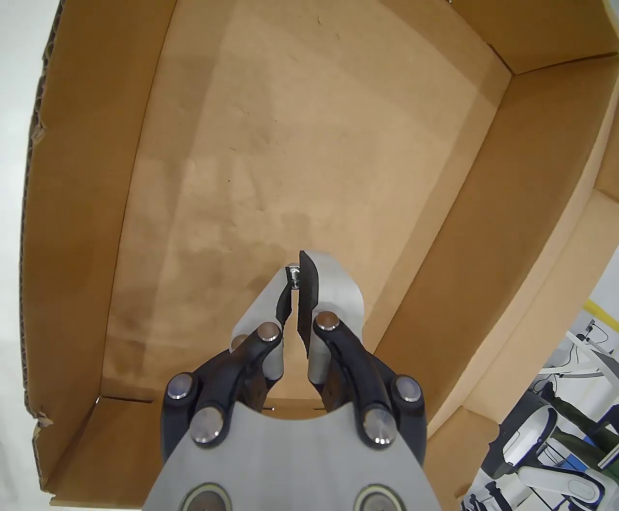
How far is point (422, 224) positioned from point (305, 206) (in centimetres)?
9.4

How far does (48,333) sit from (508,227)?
0.234 meters

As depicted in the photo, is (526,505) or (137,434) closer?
(137,434)

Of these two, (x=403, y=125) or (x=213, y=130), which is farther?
(x=403, y=125)

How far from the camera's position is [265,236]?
5.57 inches

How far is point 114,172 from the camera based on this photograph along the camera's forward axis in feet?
0.309

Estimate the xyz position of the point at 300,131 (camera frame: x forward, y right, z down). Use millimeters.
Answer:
(123, 0, -73)

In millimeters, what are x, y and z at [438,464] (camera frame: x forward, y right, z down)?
(210, 132, 186)

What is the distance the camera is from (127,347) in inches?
5.65

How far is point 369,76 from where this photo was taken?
0.120m

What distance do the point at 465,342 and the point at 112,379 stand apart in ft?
0.755

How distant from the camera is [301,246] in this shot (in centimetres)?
15.1

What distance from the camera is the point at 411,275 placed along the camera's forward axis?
0.186 m

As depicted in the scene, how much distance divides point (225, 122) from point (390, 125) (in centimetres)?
9.6

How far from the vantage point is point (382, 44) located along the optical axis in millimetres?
115

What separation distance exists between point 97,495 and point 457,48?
1.041ft

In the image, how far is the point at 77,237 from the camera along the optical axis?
83mm

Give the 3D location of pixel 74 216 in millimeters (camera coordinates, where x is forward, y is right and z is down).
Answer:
(77, -79, -18)

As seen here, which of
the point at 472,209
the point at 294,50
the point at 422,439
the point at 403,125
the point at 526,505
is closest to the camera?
the point at 422,439

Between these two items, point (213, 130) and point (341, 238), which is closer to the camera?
point (213, 130)

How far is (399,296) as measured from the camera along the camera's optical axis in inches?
7.54

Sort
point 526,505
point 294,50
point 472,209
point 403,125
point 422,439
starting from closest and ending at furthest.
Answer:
point 422,439
point 294,50
point 403,125
point 472,209
point 526,505

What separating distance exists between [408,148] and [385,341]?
0.507 feet
